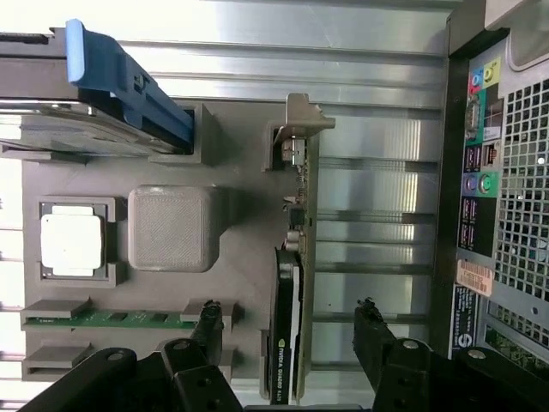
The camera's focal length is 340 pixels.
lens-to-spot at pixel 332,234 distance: 259 mm
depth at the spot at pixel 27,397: 264 mm
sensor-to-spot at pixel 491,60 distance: 211 mm
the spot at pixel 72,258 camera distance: 233 mm
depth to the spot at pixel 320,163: 255 mm
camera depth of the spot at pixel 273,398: 188 mm
